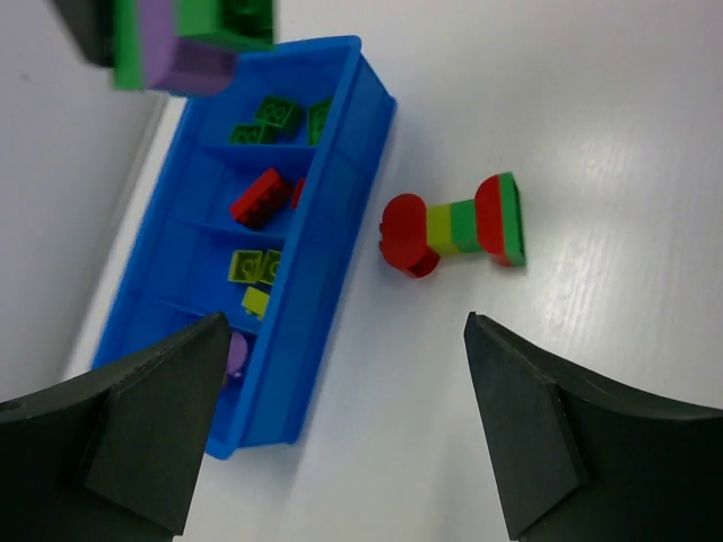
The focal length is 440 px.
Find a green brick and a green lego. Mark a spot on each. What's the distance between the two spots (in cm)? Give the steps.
Green brick: pixel (463, 209), depth ≈ 33.0 cm
Green lego: pixel (234, 25), depth ≈ 15.2 cm
Offset in the image plane ≈ 12.5 cm
Depth offset = 33.0 - 15.2 = 17.8 cm
Straight-line distance = sqrt(offset in the image plane^2 + depth offset^2) = sqrt(12.5^2 + 17.8^2) = 21.8 cm
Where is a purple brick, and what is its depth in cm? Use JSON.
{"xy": [179, 67], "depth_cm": 15.8}
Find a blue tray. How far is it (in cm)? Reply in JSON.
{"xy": [174, 282], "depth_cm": 45.9}
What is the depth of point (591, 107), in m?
0.335
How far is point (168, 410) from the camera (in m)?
0.106
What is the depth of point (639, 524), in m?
0.063
